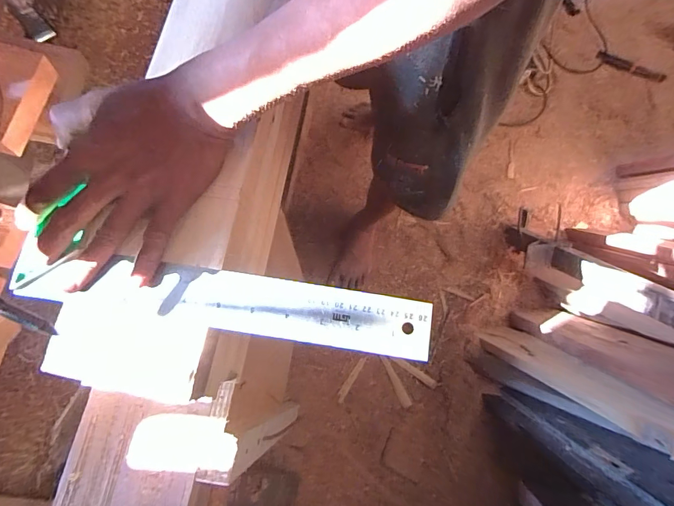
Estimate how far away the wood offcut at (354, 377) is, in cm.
101.8
